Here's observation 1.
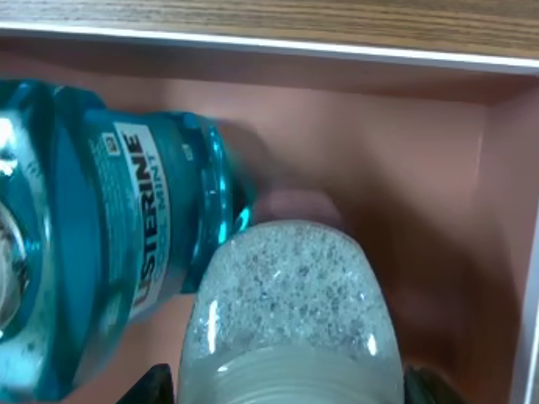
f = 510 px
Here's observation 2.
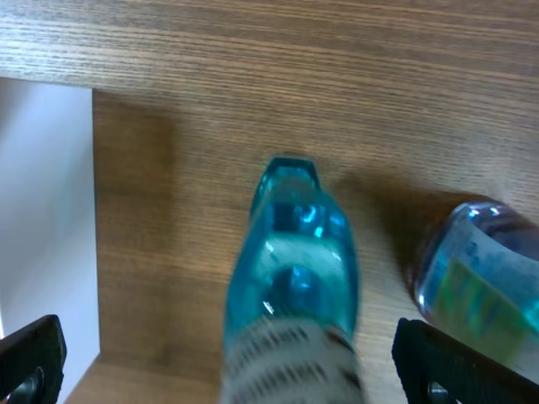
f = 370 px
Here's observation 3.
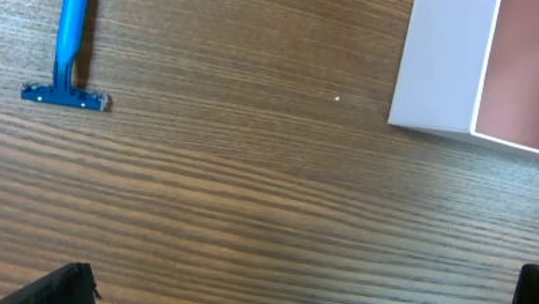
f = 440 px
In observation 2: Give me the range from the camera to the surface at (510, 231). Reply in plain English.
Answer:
183 millimetres.
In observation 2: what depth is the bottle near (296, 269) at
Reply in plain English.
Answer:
Around 92 millimetres.
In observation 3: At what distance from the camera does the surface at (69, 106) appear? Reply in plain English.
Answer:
Close to 255 millimetres.
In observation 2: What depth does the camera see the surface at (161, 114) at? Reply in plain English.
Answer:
The depth is 217 millimetres.
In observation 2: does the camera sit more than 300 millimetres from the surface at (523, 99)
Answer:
No.
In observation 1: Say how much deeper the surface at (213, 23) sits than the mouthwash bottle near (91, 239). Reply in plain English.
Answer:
That's about 121 millimetres.
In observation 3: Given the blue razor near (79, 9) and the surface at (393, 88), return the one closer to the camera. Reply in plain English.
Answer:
The blue razor near (79, 9), by the look of it.
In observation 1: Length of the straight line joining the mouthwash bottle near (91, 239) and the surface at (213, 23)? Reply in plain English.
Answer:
Roughly 152 millimetres.
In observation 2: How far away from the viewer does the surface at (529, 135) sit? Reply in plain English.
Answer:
About 219 millimetres from the camera.
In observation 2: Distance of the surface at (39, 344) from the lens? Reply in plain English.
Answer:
Roughly 78 millimetres from the viewpoint.
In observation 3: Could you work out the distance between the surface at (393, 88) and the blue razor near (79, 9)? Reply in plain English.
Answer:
Approximately 196 millimetres.
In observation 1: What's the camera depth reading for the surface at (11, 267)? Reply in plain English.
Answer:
Roughly 100 millimetres from the viewpoint.
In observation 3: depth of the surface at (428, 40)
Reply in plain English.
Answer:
253 millimetres, roughly.
